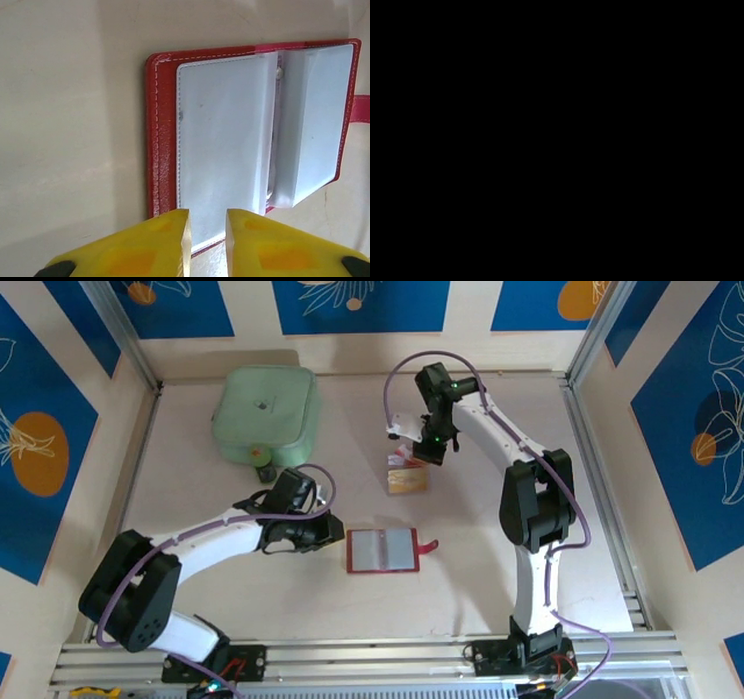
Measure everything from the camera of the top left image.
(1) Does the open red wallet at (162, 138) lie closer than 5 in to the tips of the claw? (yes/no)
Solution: Yes
